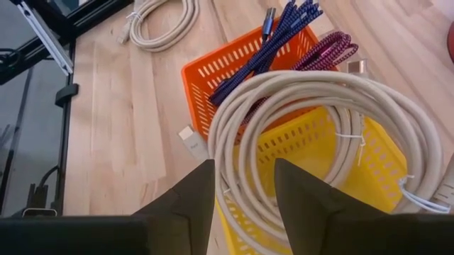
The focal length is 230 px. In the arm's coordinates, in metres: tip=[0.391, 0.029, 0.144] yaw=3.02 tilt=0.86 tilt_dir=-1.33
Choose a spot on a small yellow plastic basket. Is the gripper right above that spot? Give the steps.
Small yellow plastic basket: at (300, 142)
Where the gripper would land: (293, 204)
Gap right in the picture ≈ 0.018 m
Gap up in the picture ≈ 0.058 m
Picture right, in the arm's axes = (cos(yaw), sin(yaw)) = (cos(3.02), sin(3.02)) = (-0.993, 0.121)
Picture up, in the arm's axes = (-sin(yaw), cos(yaw)) = (-0.121, -0.993)
Move = gap right × picture right + gap up × picture up = 0.018 × (-0.993, 0.121) + 0.058 × (-0.121, -0.993) = (-0.025, -0.055) m
Target = tip + move = (0.391, 0.029) + (-0.025, -0.055) = (0.366, -0.026) m
Distance to move = √((-0.025)² + (-0.055)²) = 0.060 m
Lined up (within 0.02 m)? 0.060 ≥ 0.02, so no
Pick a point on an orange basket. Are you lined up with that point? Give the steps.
Orange basket: at (203, 73)
Where the gripper would land: (293, 204)
Gap right in the picture ≈ -0.085 m
Gap up in the picture ≈ 0.159 m
Picture right, in the arm's axes = (cos(yaw), sin(yaw)) = (cos(3.02), sin(3.02)) = (-0.993, 0.121)
Picture up, in the arm's axes = (-sin(yaw), cos(yaw)) = (-0.121, -0.993)
Move = gap right × picture right + gap up × picture up = -0.085 × (-0.993, 0.121) + 0.159 × (-0.121, -0.993) = (0.065, -0.168) m
Target = tip + move = (0.391, 0.029) + (0.065, -0.168) = (0.456, -0.139) m
Distance to move = √(0.065² + (-0.168)²) = 0.180 m
Lined up (within 0.02 m)? 0.180 ≥ 0.02, so no
